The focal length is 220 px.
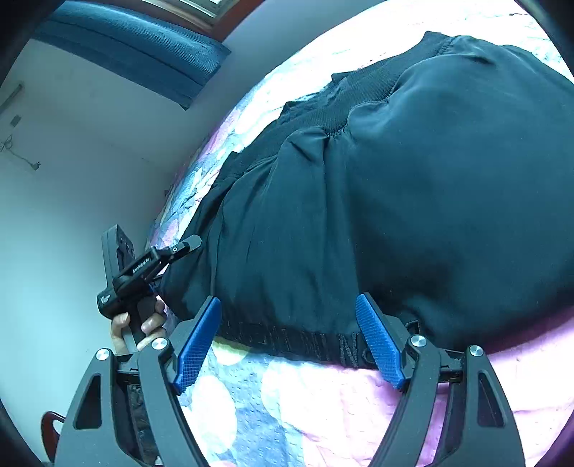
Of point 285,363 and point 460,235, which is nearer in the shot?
point 460,235

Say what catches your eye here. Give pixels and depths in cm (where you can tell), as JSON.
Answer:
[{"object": "pale wall", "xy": [72, 162]}, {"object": "bedspread", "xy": [323, 413], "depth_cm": 10.9}, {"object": "jacket", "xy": [413, 198]}]

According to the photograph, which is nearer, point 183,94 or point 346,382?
point 346,382

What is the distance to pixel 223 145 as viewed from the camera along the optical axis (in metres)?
0.48

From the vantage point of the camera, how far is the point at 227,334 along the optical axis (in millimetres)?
199

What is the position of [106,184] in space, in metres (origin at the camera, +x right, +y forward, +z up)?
(-0.957, 0.833, 0.288)

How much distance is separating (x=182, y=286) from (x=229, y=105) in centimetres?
75.0

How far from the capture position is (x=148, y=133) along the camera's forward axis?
844 mm

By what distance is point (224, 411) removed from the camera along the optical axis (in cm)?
17.1

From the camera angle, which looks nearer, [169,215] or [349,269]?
[349,269]

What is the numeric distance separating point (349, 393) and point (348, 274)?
75 millimetres

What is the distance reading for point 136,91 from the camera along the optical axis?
2.010 feet

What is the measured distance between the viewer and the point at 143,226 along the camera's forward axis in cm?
98.7

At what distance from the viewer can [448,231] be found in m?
0.08

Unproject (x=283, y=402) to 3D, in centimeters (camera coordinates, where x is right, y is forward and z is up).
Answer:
(-0.3, 13.3, -12.4)

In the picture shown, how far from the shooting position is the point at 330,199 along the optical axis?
148 mm

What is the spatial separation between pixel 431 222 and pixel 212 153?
56.3 cm

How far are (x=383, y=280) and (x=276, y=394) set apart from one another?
0.394ft
